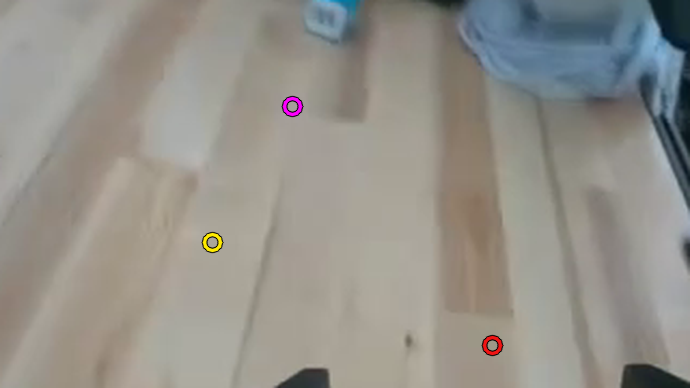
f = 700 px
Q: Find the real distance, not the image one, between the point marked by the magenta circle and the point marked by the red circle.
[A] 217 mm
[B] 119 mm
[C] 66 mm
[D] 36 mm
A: [A]
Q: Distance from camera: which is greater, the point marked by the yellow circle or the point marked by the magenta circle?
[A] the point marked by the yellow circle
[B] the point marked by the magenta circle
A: [B]
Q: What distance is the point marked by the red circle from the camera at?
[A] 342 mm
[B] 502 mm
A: [A]
